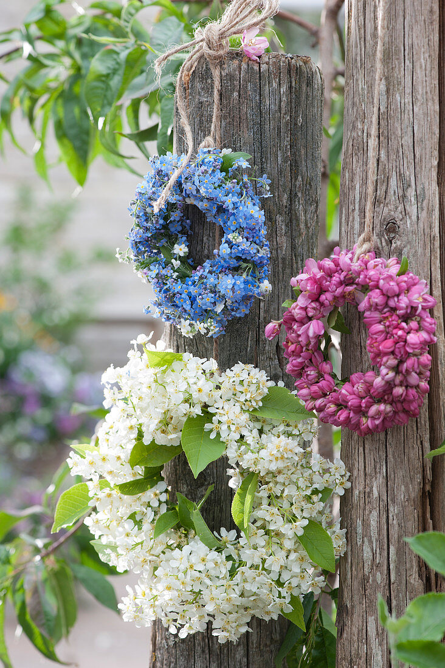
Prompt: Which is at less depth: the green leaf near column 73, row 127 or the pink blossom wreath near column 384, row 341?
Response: pink blossom wreath

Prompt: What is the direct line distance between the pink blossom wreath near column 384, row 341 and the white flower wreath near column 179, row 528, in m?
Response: 0.179

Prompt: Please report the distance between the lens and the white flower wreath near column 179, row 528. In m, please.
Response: 0.568

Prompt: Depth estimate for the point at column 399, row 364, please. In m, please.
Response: 0.505

